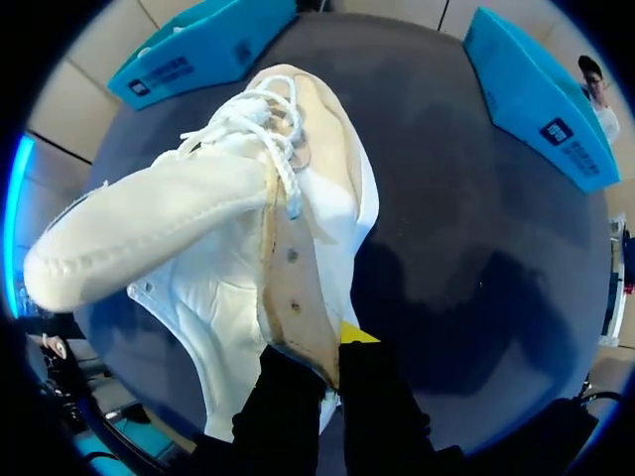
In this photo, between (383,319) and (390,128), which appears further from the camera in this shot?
(390,128)

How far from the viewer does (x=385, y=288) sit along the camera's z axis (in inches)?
7.79

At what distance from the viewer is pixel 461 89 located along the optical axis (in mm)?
221

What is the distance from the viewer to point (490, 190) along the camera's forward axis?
202 mm

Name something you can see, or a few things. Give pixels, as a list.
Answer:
- shoe [229, 219]

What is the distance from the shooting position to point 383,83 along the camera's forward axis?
0.741ft

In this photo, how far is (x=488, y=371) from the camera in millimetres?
177

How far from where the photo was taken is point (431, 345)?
18.8 cm

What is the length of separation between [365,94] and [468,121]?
15.4 cm

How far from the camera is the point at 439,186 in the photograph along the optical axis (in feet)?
0.68

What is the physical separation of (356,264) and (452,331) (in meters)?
0.14

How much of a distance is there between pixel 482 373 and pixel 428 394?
0.08 m

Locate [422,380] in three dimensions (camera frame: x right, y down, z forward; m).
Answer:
(0.102, 0.154, 0.183)

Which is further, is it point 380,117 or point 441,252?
point 380,117

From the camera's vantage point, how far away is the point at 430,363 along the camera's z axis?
0.608 feet

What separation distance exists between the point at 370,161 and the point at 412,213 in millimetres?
72

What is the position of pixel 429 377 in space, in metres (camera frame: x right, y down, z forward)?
(0.111, 0.152, 0.183)
